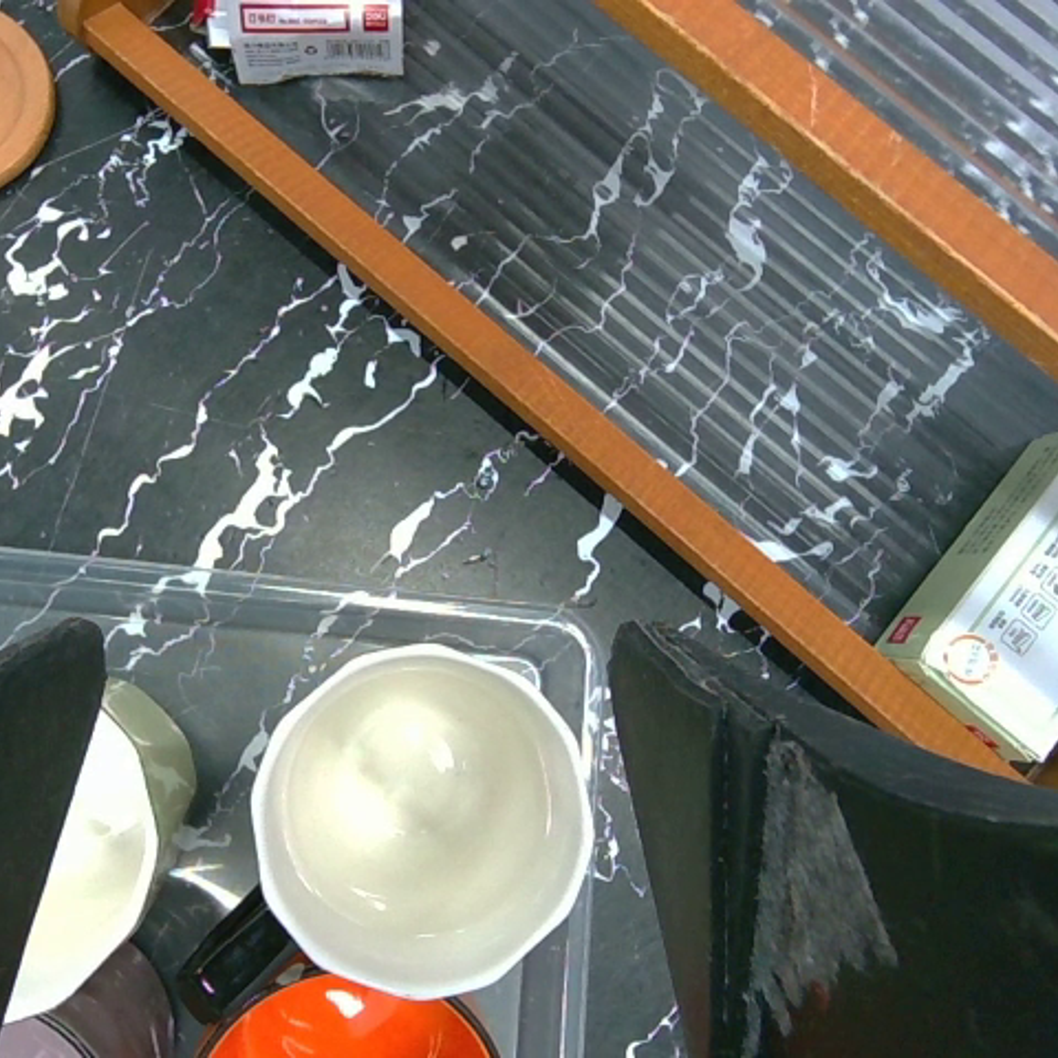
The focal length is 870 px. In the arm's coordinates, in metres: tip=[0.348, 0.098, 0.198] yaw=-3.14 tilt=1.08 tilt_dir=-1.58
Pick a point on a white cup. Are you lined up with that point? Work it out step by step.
White cup: at (468, 882)
Going straight down, the gripper lands at: (355, 660)
Offset right in the picture ~ 0.030 m
Offset up in the picture ~ -0.057 m
Picture right, in the arm's axes = (cos(yaw), sin(yaw)) = (cos(-3.14), sin(-3.14)) = (-1.000, -0.002)
Picture up, in the arm's axes = (-sin(yaw), cos(yaw)) = (0.002, -1.000)
Move = offset right * picture right + offset up * picture up = 0.030 * (-1.000, -0.002) + (-0.057) * (0.002, -1.000) = (-0.030, 0.057) m
Goal = tip + move = (0.348, 0.098) + (-0.030, 0.057) = (0.318, 0.155) m
Length of the move = sqrt((-0.030)**2 + 0.057**2) = 0.064 m
Lined up (within 0.02 m)? 0.064 >= 0.02, so no
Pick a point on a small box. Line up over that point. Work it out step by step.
Small box: at (1001, 633)
Going straight down, the gripper lands at: (355, 660)
Offset right in the picture ~ 0.225 m
Offset up in the picture ~ 0.013 m
Picture right, in the arm's axes = (cos(yaw), sin(yaw)) = (cos(-3.14), sin(-3.14)) = (-1.000, -0.002)
Picture up, in the arm's axes = (-sin(yaw), cos(yaw)) = (0.002, -1.000)
Move = offset right * picture right + offset up * picture up = 0.225 * (-1.000, -0.002) + 0.013 * (0.002, -1.000) = (-0.225, -0.013) m
Goal = tip + move = (0.348, 0.098) + (-0.225, -0.013) = (0.123, 0.085) m
Length of the move = sqrt((-0.225)**2 + (-0.013)**2) = 0.225 m
Lined up already (within 0.02 m)? 0.225 >= 0.02, so no
